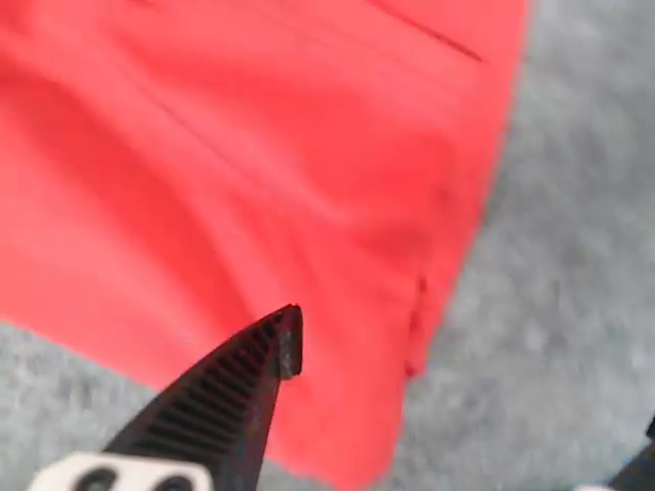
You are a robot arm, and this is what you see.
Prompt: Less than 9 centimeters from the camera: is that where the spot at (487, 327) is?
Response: nope

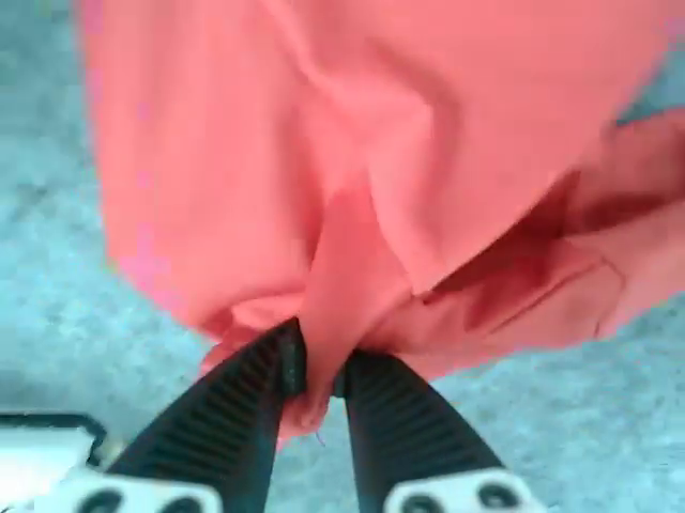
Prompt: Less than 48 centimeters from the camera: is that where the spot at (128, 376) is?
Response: yep

